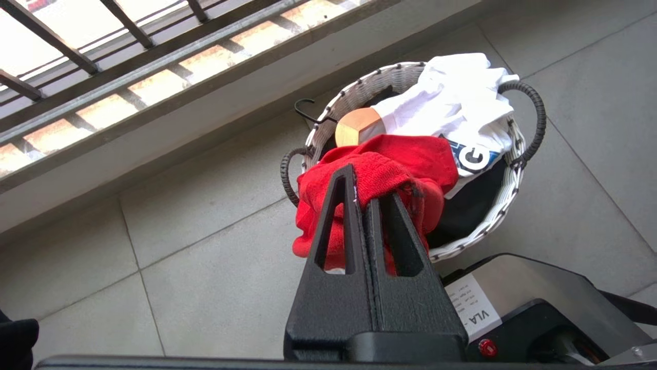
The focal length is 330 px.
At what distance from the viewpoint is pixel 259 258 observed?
0.889 m

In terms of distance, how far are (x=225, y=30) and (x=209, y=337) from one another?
29.11 inches

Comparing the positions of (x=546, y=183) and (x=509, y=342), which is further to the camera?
(x=546, y=183)

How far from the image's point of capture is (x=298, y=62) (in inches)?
31.93

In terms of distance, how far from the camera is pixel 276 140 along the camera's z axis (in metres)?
0.969

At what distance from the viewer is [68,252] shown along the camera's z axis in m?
0.947

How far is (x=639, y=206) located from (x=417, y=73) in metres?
0.693

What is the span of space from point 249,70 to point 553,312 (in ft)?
2.508

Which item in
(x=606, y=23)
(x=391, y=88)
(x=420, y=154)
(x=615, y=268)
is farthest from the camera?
(x=606, y=23)

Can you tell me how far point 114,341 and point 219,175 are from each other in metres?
0.515

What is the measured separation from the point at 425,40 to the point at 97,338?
1.233m

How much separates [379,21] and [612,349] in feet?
2.618

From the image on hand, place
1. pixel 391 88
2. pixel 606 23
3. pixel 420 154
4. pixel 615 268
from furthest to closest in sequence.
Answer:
pixel 606 23
pixel 615 268
pixel 391 88
pixel 420 154

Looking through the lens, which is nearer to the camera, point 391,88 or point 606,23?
point 391,88

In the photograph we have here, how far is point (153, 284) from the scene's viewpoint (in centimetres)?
90.1

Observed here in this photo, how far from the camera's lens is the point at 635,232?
2.658ft

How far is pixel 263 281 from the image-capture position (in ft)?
2.861

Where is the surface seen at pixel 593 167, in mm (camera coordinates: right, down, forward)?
(692, -55, 854)

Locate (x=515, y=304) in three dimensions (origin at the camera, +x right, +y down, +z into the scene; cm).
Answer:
(32.5, 20.0, 56.9)

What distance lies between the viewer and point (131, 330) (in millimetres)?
876

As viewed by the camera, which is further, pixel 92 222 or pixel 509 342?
pixel 92 222

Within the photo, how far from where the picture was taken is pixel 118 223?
954 millimetres

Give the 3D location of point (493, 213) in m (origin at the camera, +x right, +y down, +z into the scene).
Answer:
(0.274, 0.040, 0.548)
